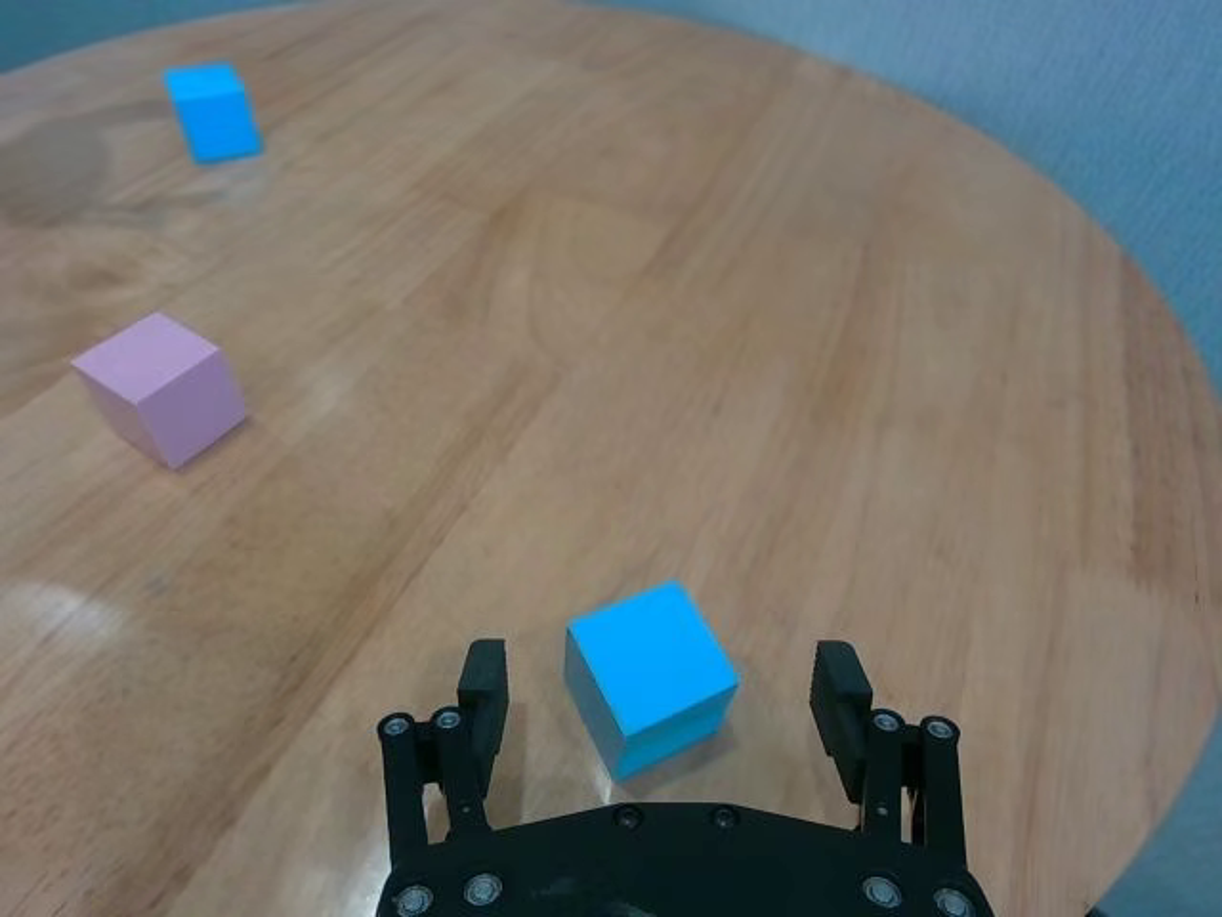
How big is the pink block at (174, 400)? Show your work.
True span ≈ 4.2 cm
Endpoints: (124, 331), (208, 446)
Apparent span = √((208 − 124)² + (446 − 331)²) = 142 px
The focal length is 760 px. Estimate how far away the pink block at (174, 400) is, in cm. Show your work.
Depth = focal length × true span ÷ apparent span = 760 × 4.2 ÷ 142 = 22.5 cm
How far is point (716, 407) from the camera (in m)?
0.270
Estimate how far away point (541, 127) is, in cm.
39.8
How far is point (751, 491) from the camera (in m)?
0.245
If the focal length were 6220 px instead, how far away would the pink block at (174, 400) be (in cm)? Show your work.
Depth = focal length × true span ÷ apparent span = 6220 × 4.2 ÷ 142 = 184.0 cm
